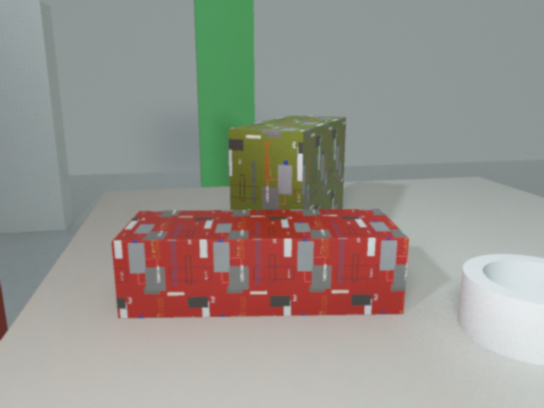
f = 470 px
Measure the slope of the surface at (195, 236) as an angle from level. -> Approx. 2 degrees
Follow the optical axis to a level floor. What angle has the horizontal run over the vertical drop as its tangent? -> Approx. 76 degrees
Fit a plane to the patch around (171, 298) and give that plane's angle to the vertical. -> Approx. 0 degrees
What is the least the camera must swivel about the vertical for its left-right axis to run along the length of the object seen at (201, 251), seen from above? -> Approx. 2 degrees
